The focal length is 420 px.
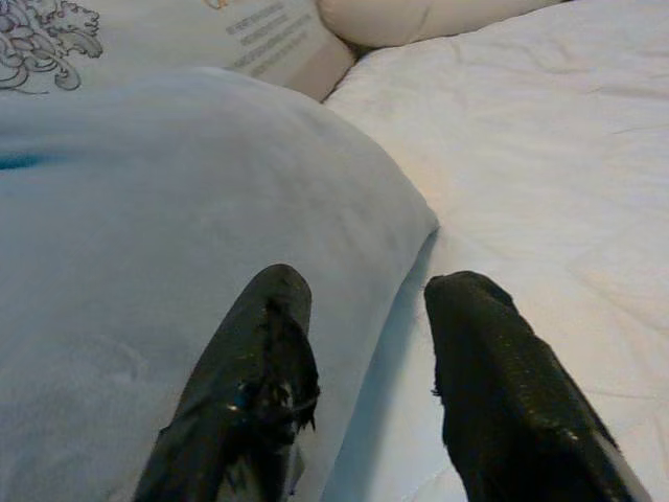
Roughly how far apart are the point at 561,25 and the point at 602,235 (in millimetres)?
652

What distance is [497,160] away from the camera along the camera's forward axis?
45.3 centimetres

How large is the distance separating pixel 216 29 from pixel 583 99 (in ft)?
1.54

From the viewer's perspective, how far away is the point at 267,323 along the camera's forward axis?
0.07m

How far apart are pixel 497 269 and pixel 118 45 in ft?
1.37

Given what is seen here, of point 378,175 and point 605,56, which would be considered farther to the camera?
point 605,56

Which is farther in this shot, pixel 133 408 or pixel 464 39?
pixel 464 39

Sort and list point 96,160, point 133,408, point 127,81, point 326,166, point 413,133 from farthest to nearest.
point 413,133
point 127,81
point 326,166
point 96,160
point 133,408

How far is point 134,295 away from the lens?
0.14 m

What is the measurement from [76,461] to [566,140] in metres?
0.49

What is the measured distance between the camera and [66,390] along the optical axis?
0.374 ft

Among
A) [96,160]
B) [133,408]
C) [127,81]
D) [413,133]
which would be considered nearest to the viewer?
[133,408]

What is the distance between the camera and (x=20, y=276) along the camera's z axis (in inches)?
5.05

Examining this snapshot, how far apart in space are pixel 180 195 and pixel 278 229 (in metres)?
0.05

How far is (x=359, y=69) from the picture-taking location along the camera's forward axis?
92.7 cm

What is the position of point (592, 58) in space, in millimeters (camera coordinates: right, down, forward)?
(376, -278, 619)

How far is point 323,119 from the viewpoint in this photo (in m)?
0.29

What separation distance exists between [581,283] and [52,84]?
448 millimetres

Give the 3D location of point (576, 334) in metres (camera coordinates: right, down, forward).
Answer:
(0.146, 0.050, 0.257)

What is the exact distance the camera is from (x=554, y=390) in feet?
0.20

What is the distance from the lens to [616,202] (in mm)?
347

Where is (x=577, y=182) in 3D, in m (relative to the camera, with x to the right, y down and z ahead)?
(0.219, -0.061, 0.383)

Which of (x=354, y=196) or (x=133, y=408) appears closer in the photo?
(x=133, y=408)
